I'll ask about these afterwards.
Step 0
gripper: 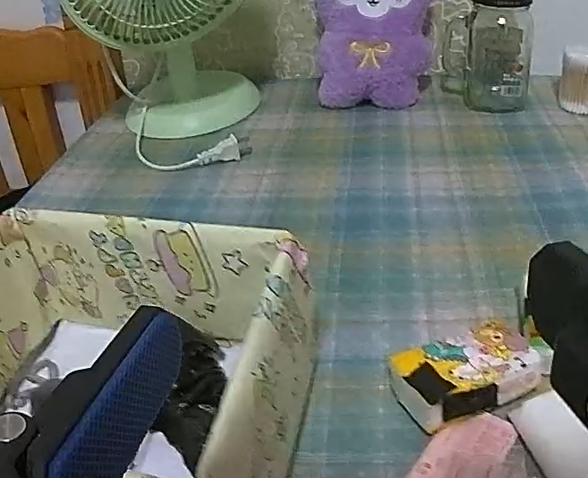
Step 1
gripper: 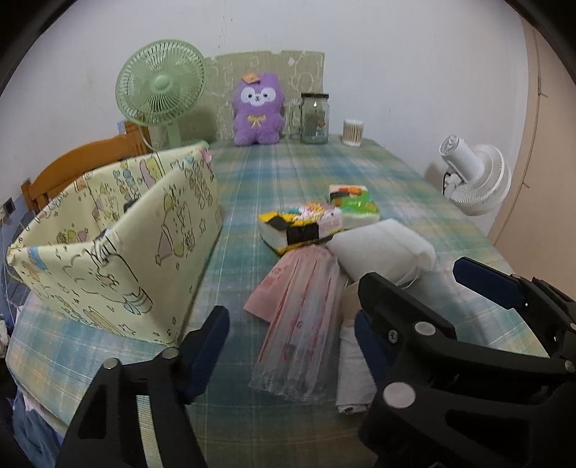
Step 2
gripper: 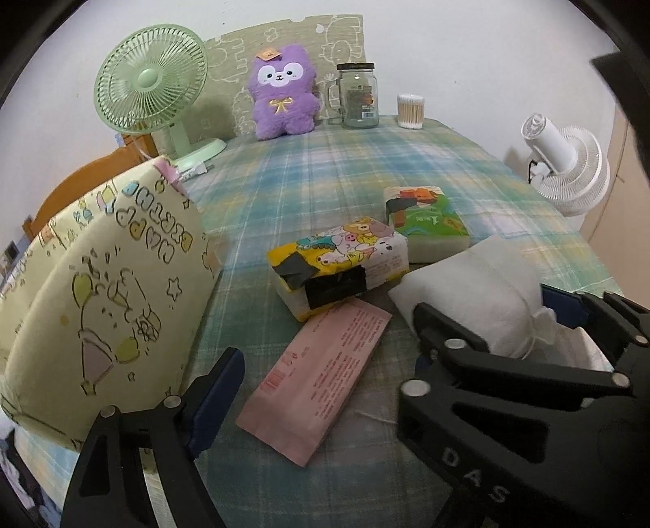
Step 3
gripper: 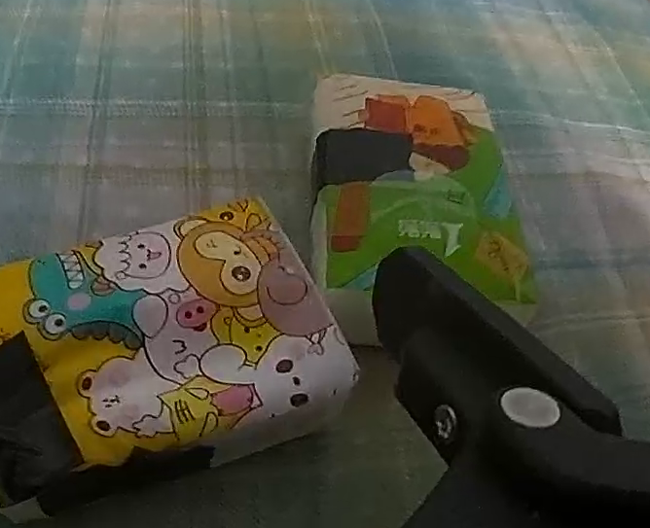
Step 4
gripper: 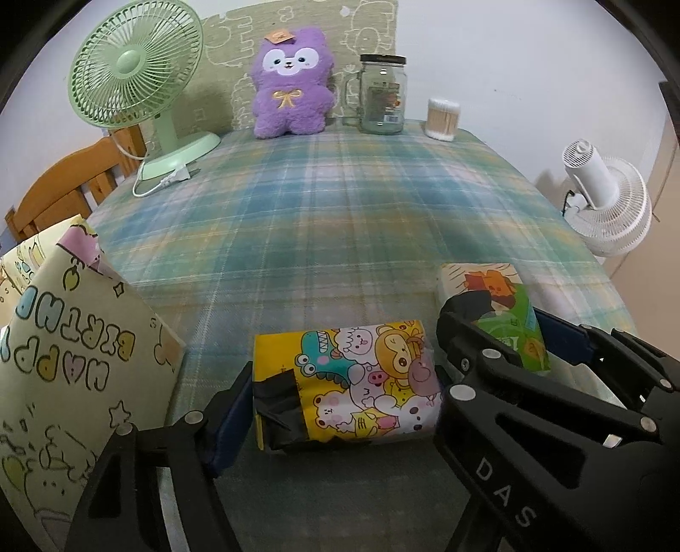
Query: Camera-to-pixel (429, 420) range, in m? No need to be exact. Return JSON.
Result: {"answer_m": 0.09}
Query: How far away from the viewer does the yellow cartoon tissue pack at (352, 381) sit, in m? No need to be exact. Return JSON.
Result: {"answer_m": 0.10}
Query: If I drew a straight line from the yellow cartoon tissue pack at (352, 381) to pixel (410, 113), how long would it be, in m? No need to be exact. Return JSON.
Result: {"answer_m": 0.53}
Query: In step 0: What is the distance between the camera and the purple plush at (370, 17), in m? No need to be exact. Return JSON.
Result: {"answer_m": 0.57}
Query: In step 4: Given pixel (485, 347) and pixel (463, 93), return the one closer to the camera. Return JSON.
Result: {"answer": "pixel (485, 347)"}
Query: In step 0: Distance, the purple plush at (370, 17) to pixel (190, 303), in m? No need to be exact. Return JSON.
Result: {"answer_m": 0.41}
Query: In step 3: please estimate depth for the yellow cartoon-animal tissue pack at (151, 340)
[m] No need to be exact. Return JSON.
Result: {"answer_m": 0.10}
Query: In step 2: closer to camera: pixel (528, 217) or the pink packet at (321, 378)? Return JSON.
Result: {"answer": "pink packet at (321, 378)"}
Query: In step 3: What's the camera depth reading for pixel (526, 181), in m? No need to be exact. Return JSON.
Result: {"answer_m": 0.19}
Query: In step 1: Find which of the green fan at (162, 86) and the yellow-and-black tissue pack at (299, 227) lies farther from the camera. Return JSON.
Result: {"answer": "green fan"}
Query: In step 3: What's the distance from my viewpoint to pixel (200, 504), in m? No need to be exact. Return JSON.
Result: {"answer_m": 0.12}
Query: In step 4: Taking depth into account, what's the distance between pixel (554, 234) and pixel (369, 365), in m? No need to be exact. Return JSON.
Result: {"answer_m": 0.25}
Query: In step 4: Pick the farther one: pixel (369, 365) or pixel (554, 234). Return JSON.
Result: {"answer": "pixel (554, 234)"}
